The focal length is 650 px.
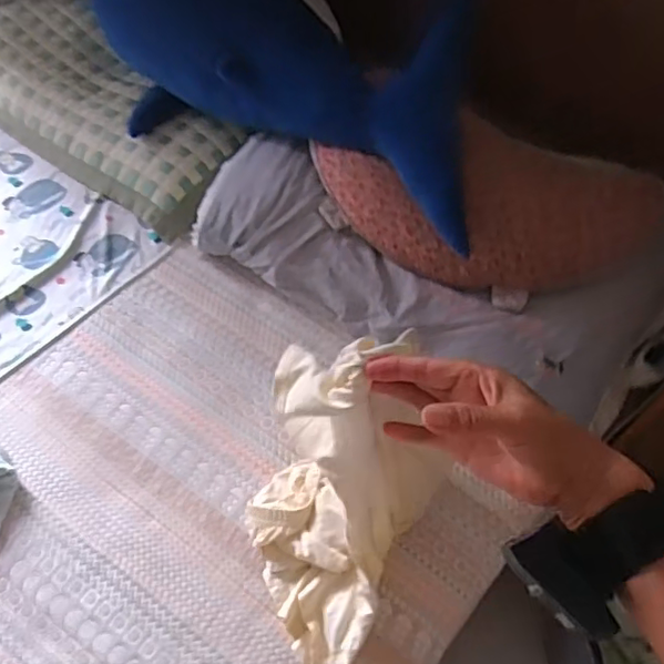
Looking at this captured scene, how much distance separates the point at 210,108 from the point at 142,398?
52.9 centimetres

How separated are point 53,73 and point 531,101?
34.57 inches

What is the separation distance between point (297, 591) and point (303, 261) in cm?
48.7

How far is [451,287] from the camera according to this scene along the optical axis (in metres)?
0.984

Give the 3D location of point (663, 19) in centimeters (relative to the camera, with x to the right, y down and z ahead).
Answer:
(43.6, -41.2, 99.1)

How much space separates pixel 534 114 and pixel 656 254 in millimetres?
310

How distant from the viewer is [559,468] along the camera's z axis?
0.405m

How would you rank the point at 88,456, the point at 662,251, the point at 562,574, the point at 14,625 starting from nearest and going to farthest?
1. the point at 562,574
2. the point at 14,625
3. the point at 88,456
4. the point at 662,251

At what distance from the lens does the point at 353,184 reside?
998 mm

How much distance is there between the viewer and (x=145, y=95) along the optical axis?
4.058 ft

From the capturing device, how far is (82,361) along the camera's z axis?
970mm

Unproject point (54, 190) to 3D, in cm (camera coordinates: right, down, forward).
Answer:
(-51.1, -25.9, 118.6)

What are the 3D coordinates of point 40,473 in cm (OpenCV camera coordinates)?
(-40.5, 19.7, 85.2)

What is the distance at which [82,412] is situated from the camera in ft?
3.022

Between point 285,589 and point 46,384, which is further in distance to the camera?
point 46,384

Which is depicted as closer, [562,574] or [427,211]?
[562,574]

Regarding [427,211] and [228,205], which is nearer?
[427,211]

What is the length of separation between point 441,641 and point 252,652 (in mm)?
242

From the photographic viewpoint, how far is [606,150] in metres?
1.114

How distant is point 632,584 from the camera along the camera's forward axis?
38.2cm

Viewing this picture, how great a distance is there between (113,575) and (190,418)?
24.9 centimetres

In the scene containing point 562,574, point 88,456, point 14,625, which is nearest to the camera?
point 562,574

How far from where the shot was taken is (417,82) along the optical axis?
0.962 metres
